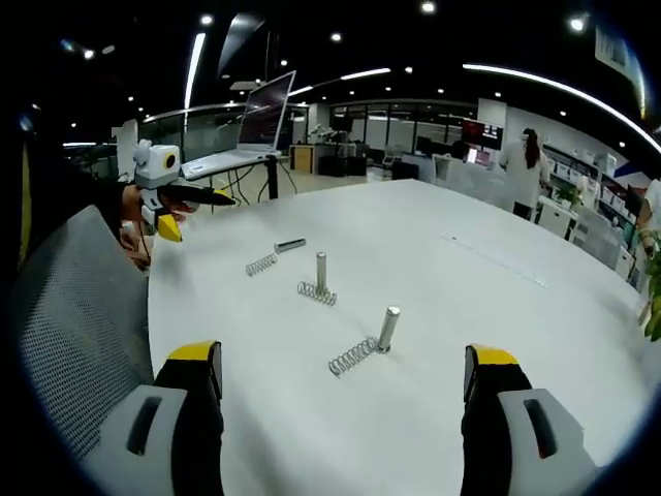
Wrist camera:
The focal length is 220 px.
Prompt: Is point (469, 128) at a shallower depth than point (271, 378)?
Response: No

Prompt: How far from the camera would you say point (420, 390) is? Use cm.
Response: Roughly 16.5 cm

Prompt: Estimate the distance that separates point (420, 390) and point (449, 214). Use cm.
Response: Roughly 59.0 cm

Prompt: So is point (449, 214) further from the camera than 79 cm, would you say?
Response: No

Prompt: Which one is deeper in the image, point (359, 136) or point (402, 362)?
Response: Point (359, 136)

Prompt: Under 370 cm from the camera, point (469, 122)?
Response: Yes

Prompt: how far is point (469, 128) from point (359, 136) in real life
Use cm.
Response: Roughly 379.4 cm

